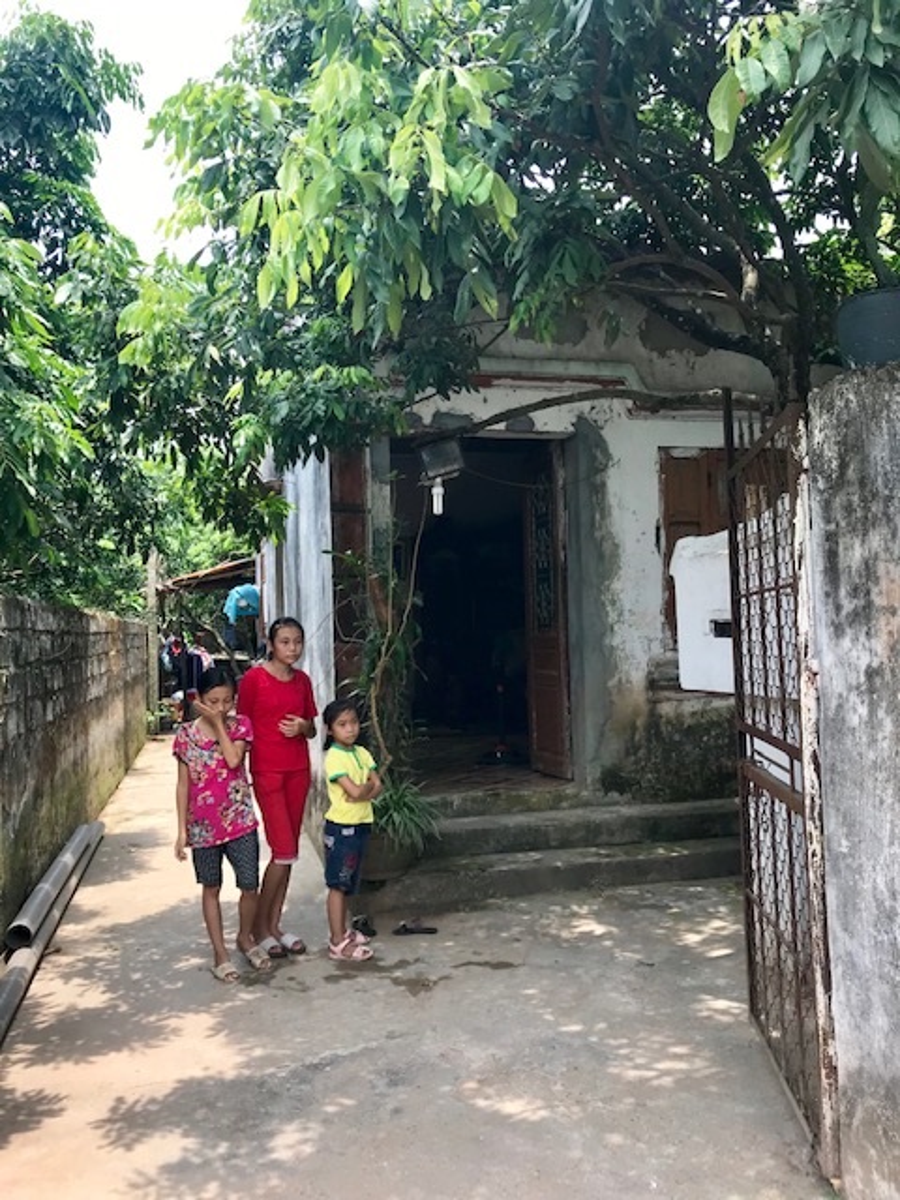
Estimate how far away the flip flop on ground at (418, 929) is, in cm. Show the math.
Edges: (392, 930), (438, 930)
Physical size ≈ 23.8 cm
Size in the image = 438 − 392 = 46 px
Focal length ≈ 980 px
Distance from the camera = focal length × physical size / size in the image = 980 × 23.8 / 46 = 507.0 cm
